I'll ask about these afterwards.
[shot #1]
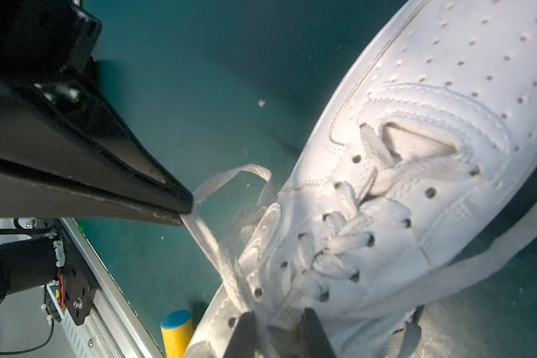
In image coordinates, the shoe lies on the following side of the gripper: right.
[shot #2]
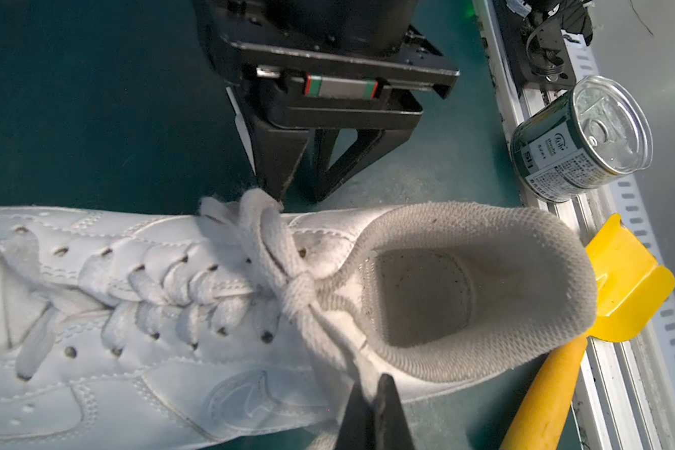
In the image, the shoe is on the left.
